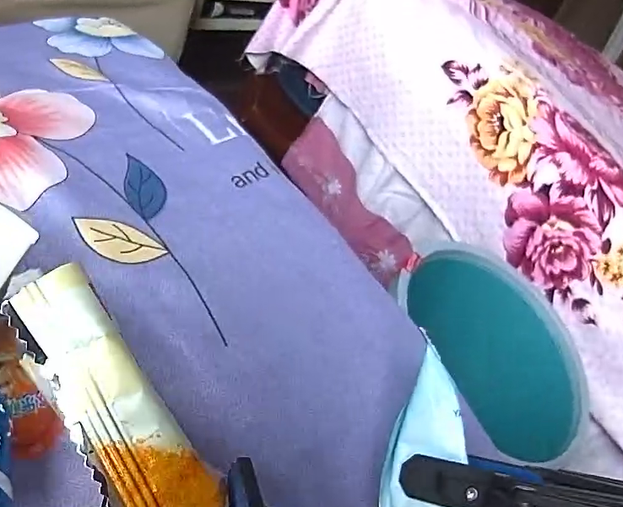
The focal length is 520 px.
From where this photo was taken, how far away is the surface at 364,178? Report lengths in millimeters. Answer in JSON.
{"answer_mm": 741}
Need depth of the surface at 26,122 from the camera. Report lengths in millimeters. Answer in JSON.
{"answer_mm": 311}
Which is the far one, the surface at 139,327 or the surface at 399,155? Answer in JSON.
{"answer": "surface at 399,155"}
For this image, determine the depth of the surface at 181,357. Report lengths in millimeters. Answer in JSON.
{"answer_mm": 241}
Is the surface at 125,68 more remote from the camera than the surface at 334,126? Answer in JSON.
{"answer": false}
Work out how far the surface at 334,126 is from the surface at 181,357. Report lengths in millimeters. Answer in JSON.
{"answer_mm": 604}
